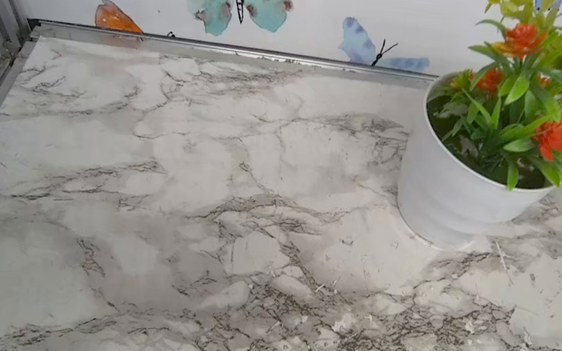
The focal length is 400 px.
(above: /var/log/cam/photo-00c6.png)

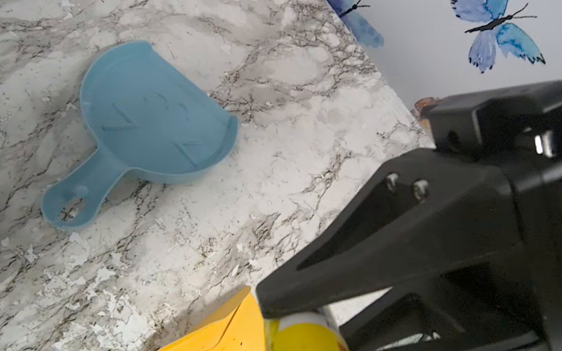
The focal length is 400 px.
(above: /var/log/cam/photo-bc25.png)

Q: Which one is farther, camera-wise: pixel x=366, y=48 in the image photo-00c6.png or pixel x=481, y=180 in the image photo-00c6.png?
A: Pixel x=366, y=48 in the image photo-00c6.png.
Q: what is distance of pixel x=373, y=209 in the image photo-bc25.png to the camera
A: 0.140 m.
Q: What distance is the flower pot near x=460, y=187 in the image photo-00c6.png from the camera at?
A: 0.312 m.
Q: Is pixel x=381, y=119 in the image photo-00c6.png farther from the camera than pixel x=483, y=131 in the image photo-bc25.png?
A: Yes.
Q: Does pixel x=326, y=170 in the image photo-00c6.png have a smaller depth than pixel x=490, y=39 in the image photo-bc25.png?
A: Yes.
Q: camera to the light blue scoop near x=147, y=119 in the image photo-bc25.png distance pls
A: 0.406 m.
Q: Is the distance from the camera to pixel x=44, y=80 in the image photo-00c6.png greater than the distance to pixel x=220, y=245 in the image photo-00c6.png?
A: Yes.
